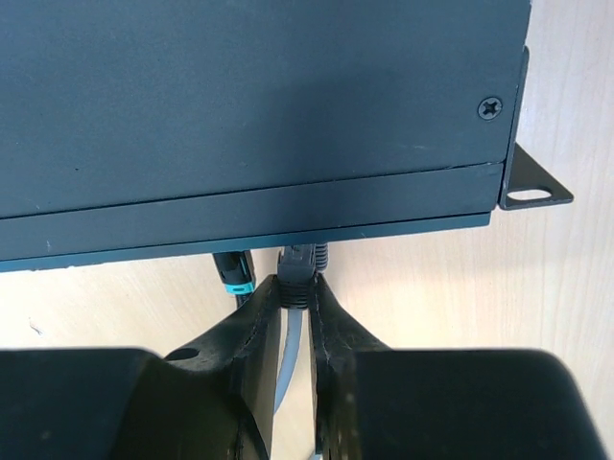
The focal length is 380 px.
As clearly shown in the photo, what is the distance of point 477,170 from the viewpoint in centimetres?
10.4

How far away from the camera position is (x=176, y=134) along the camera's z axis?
98 millimetres

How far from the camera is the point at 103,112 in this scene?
9.6 centimetres

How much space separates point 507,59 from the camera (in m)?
0.09

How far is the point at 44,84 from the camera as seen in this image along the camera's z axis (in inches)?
3.64

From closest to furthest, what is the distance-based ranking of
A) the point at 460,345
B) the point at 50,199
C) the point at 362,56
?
the point at 362,56
the point at 50,199
the point at 460,345

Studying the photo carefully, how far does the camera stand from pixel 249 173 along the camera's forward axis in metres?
0.10

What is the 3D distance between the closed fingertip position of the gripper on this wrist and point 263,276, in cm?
4.3

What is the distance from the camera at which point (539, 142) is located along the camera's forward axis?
0.467 feet

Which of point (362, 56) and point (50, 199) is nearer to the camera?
point (362, 56)

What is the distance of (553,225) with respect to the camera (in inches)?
6.43

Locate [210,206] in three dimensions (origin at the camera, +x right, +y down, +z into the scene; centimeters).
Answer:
(-2.9, -0.8, 11.0)

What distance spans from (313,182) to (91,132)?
2.37 inches

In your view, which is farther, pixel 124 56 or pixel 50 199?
pixel 50 199

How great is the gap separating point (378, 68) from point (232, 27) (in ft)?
0.11

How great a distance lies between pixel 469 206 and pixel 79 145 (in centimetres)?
11.0

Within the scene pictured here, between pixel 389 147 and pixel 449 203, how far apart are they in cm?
2.6

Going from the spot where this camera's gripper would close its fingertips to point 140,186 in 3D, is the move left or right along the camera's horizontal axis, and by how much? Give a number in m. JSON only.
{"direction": "left", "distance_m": 0.043}

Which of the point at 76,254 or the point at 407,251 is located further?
the point at 407,251

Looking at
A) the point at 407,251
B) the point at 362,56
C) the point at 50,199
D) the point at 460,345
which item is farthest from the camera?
the point at 460,345

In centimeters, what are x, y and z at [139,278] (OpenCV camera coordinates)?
(-8.7, 2.4, 19.5)

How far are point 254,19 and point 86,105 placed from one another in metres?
0.05

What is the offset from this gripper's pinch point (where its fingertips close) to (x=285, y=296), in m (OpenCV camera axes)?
(-0.003, 0.004, -0.010)

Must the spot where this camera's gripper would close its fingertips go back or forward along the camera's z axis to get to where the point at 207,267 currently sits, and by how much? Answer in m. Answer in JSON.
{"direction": "forward", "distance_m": 0.039}

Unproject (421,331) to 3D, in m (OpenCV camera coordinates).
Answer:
(0.061, 0.054, 0.206)

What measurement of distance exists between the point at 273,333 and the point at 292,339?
6.1 centimetres

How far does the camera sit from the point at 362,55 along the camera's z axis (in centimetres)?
8.7
